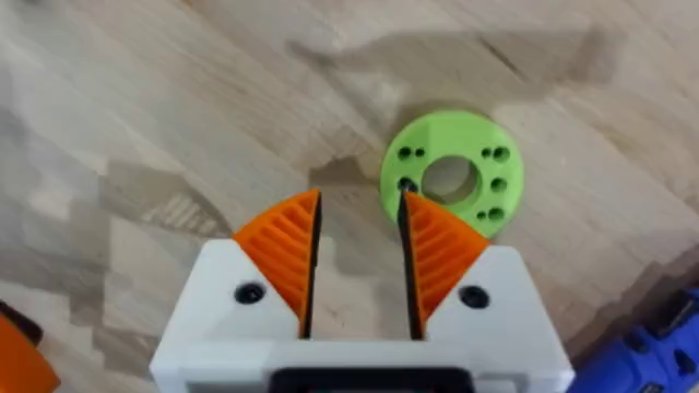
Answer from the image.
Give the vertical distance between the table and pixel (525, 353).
191 millimetres

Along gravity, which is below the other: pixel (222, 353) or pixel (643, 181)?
pixel (643, 181)

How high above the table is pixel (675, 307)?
22 millimetres

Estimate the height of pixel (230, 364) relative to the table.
200 millimetres

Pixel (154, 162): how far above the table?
0 millimetres

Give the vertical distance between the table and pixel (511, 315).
180 millimetres

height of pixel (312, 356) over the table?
198 millimetres

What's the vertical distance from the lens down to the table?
269 millimetres

